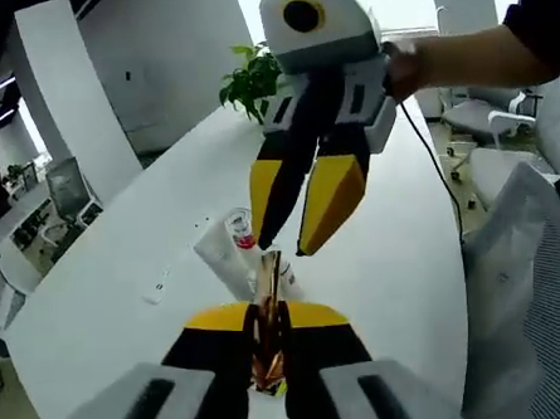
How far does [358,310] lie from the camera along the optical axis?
38.8cm

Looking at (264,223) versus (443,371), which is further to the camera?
(443,371)

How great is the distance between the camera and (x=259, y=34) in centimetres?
215.3

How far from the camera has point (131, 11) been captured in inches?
82.80

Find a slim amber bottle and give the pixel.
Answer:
[267,317]

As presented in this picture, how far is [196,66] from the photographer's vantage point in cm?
247.0

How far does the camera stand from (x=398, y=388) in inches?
2.14

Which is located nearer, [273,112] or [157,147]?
[273,112]

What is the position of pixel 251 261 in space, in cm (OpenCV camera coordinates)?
(-4.3, 7.9, 39.7)

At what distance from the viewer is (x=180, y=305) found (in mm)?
486

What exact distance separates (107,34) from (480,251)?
3.983 meters

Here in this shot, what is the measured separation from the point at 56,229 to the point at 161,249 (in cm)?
213.1

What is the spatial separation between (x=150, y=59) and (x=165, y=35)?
1.284ft

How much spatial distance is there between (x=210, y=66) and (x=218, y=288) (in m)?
2.622

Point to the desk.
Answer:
(131, 293)

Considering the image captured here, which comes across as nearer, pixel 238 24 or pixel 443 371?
pixel 443 371

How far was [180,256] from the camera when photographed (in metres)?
0.603

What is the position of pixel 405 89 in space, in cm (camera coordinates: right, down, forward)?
(11.5, -10.3, 20.1)

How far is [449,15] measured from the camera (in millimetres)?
1443
